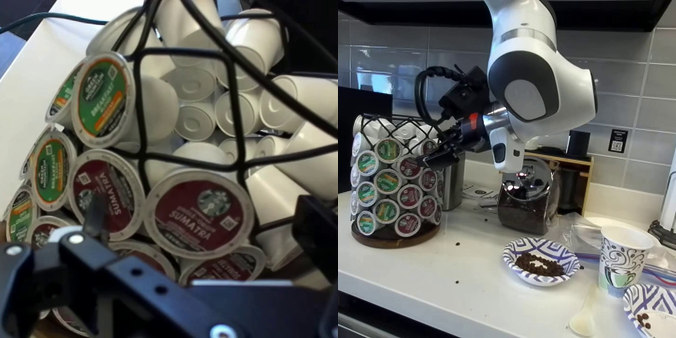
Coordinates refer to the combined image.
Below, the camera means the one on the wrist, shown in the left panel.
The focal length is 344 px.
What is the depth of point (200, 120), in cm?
27.8
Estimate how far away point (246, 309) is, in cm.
8.6
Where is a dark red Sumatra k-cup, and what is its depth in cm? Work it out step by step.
Position in the image: (199, 213)
Edge pixels: (151, 193), (247, 238)
Apparent span = sqrt((247 - 151)**2 + (238 - 193)**2) = 106 px
Real span ~ 4.9 cm
Distance = focal length * real span / apparent span = 344 * 4.9 / 106 = 15.9 cm
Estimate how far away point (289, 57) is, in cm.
26.7
